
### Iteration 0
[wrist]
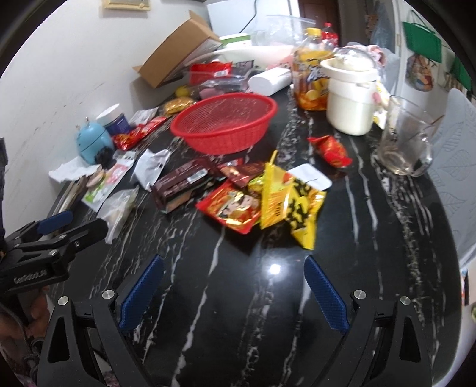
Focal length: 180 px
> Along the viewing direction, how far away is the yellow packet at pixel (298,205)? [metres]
0.167
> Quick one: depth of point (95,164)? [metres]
0.322
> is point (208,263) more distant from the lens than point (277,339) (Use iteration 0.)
Yes
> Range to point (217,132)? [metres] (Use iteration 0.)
0.221

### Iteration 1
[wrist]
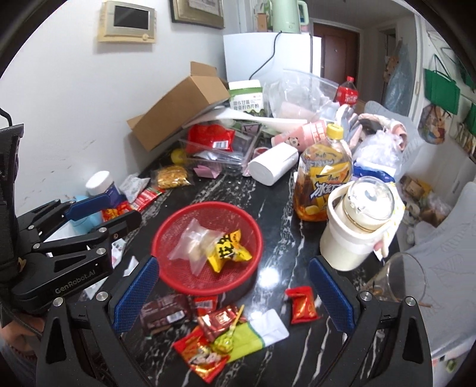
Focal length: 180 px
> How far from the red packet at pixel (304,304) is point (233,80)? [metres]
1.033
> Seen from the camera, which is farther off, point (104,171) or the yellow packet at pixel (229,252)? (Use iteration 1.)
point (104,171)
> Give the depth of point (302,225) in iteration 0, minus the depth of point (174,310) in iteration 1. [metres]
-0.070

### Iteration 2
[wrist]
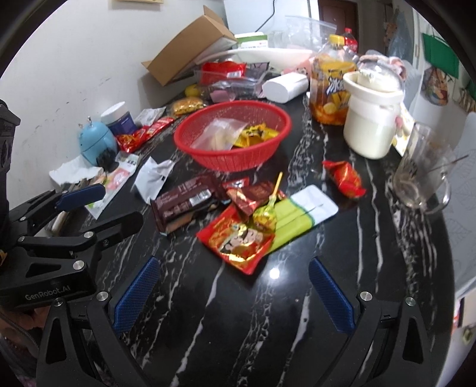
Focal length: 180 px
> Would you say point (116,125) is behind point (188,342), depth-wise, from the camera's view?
Yes

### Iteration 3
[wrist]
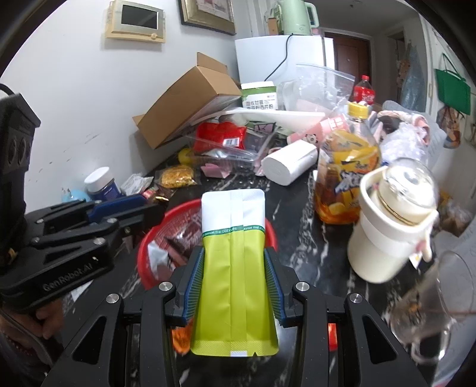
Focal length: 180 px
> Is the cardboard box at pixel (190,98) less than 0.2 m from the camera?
No
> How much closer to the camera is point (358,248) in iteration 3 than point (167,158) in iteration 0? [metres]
0.095
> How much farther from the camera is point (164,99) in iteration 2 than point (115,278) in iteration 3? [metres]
0.315

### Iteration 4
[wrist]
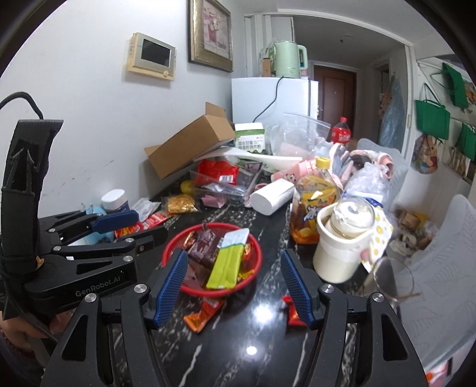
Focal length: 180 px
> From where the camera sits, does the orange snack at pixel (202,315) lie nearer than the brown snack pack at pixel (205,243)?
Yes

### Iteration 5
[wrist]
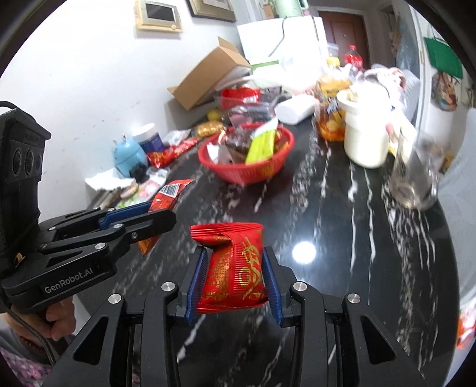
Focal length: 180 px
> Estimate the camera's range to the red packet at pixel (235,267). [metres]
0.092
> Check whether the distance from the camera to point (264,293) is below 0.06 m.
No
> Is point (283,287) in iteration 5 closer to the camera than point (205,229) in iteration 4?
Yes
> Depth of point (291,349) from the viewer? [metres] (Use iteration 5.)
0.133
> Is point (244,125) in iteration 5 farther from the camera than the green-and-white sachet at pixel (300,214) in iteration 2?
Yes
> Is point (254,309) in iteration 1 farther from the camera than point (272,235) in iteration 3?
Yes
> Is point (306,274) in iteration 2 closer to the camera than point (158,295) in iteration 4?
No
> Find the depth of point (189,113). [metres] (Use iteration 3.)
0.364
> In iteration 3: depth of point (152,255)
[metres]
0.202
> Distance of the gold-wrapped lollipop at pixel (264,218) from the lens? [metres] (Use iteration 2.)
0.182
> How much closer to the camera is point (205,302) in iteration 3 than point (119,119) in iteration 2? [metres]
0.255
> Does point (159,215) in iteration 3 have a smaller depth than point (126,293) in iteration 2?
No
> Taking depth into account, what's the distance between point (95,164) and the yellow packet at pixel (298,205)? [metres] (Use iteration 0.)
0.416
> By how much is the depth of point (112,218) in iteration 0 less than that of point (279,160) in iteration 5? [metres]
0.078
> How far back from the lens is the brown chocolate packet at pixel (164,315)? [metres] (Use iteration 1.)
0.226
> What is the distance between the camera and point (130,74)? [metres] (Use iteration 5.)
0.392
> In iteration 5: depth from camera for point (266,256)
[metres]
0.104
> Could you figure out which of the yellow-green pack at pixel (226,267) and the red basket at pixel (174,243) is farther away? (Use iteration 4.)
red basket
